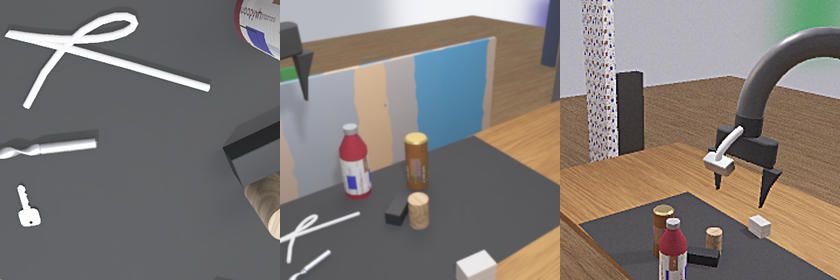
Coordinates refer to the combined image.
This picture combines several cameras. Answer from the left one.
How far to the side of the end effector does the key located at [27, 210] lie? 9.5 centimetres to the left
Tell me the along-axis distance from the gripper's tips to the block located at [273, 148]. Approximately 24.7 centimetres
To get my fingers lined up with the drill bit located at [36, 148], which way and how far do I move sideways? 7.8 centimetres to the left
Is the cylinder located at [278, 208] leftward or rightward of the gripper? Right
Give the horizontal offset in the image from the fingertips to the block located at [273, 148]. 14.8 centimetres to the right
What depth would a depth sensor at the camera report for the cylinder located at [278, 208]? Approximately 36.1 centimetres
